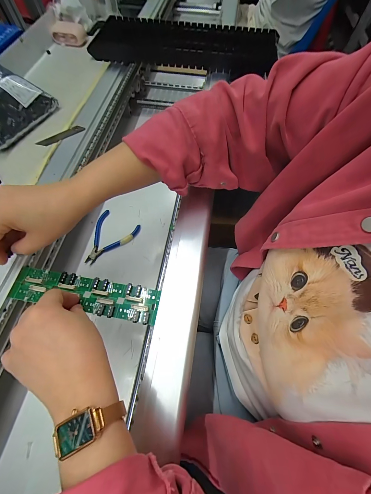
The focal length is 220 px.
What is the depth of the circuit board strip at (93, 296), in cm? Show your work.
Endpoints: (14, 281), (157, 309)
Real size ≈ 18.1 cm
Apparent size = √((157 − 14)² + (309 − 281)²) = 146 px
Distance from the camera = focal length × real size ÷ apparent size = 220 × 18.1 ÷ 146 = 27.3 cm
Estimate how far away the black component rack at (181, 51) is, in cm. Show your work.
Endpoints: (91, 39), (276, 57)
Real size ≈ 41.8 cm
Apparent size = √((276 − 91)² + (57 − 39)²) = 186 px
Distance from the camera = focal length × real size ÷ apparent size = 220 × 41.8 ÷ 186 = 49.4 cm
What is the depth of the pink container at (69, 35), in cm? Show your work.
Endpoints: (50, 31), (87, 36)
Real size ≈ 8.6 cm
Apparent size = √((87 − 50)² + (36 − 31)²) = 37 px
Distance from the camera = focal length × real size ÷ apparent size = 220 × 8.6 ÷ 37 = 51.1 cm
